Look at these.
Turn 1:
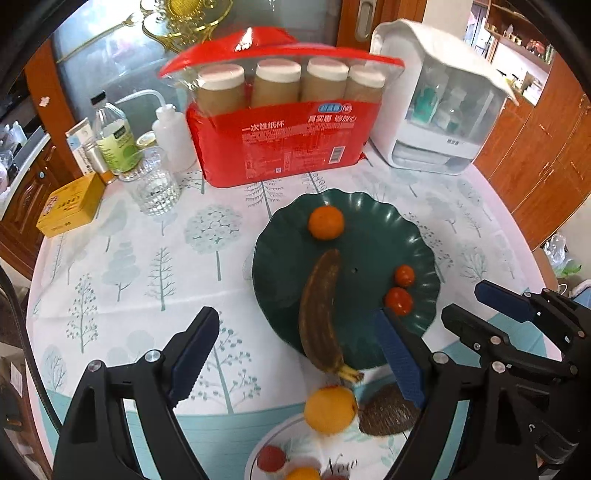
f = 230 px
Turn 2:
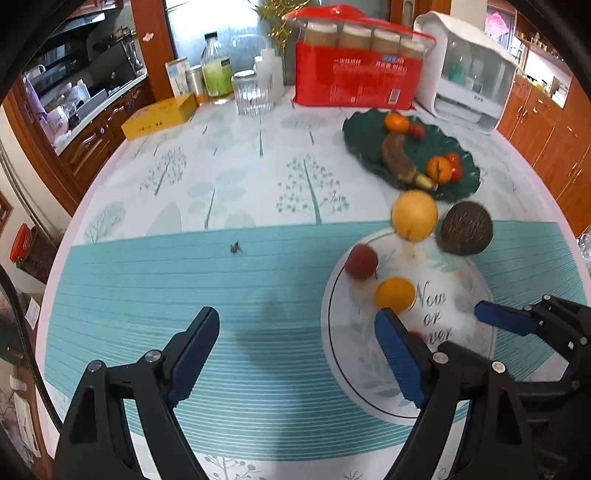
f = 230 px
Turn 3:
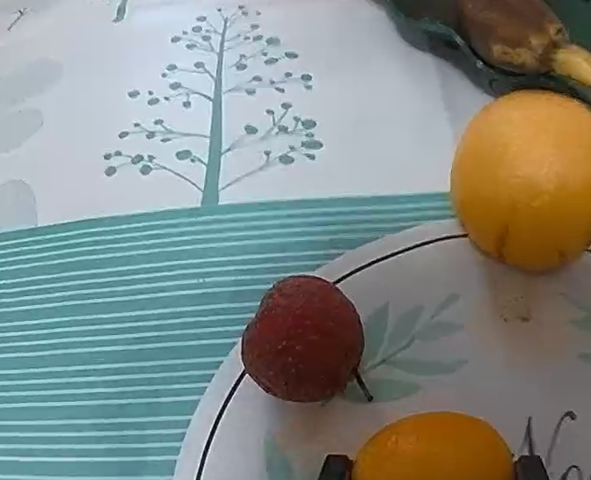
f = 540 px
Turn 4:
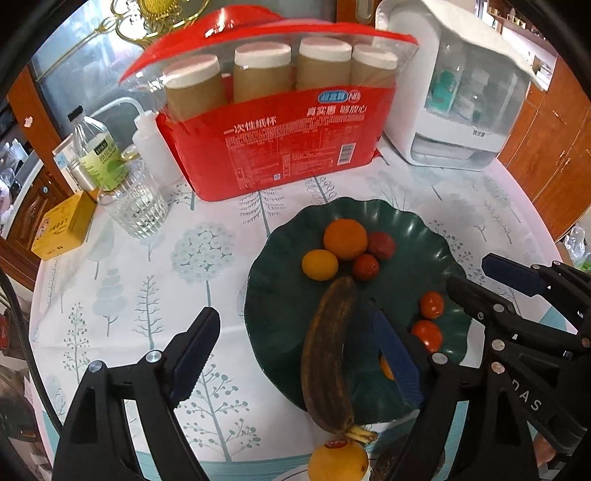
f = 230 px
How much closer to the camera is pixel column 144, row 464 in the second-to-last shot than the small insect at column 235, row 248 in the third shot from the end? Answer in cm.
9.2 cm

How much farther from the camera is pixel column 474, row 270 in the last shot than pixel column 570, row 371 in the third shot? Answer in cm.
9.6 cm

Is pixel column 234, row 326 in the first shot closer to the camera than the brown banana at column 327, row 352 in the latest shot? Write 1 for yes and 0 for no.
0

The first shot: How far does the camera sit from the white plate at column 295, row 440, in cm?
18.2 cm

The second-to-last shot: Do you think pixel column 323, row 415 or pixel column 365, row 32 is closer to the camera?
Pixel column 323, row 415

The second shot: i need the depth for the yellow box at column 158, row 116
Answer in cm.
38.4 cm

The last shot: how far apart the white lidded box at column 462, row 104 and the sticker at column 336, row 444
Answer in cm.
46.5 cm

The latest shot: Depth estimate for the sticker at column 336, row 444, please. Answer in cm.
13.9 cm

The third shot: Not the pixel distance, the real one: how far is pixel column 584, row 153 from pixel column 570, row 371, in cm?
6.5 cm

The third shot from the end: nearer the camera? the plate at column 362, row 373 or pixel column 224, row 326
The plate at column 362, row 373

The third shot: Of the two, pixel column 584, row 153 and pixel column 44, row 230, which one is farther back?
Pixel column 44, row 230

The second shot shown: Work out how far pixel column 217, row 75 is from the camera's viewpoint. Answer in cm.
38.9 cm

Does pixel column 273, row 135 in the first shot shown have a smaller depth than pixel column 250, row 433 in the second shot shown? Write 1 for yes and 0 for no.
0

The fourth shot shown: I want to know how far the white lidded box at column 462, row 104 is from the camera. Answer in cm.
22.6 cm

